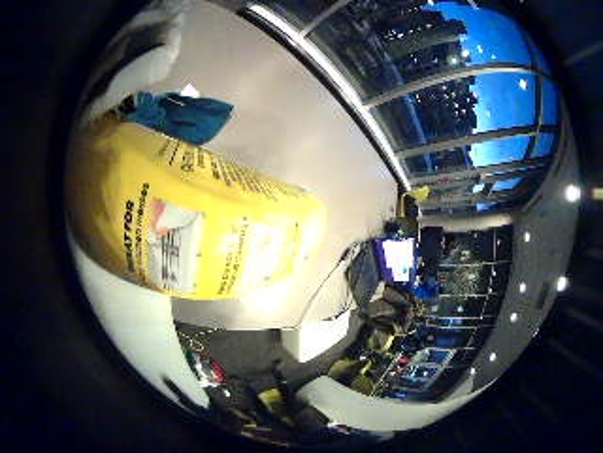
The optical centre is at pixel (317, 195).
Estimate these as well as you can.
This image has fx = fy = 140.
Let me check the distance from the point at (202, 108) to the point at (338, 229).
About 0.58 meters.
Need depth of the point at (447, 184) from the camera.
About 2.51 meters.
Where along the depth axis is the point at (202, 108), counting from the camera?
About 0.23 meters.
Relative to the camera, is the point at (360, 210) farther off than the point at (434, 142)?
No.
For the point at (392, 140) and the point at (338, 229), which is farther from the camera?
The point at (392, 140).
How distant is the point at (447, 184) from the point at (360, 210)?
About 3.24 meters.
